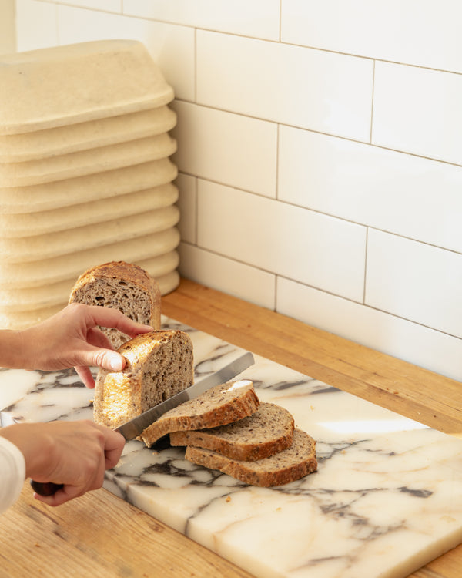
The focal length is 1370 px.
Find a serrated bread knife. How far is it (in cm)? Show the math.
Location: (165, 408)
Opposite edges: (35, 491), (252, 355)
Apparent size = sqrt((252 - 35)^2 + (491 - 355)^2) = 256 px
Actual size ≈ 28.4 cm
Distance = focal length * actual size / apparent size = 1370 * 28.4 / 256 = 152.0 cm
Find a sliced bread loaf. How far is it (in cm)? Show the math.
Location: (264, 467)
Opposite edges: (190, 461), (316, 461)
Apparent size = 316 - 190 = 126 px
Actual size ≈ 13.3 cm
Distance = focal length * actual size / apparent size = 1370 * 13.3 / 126 = 144.6 cm
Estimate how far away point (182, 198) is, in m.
1.983
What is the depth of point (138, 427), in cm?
148.3
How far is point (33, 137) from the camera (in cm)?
172.5
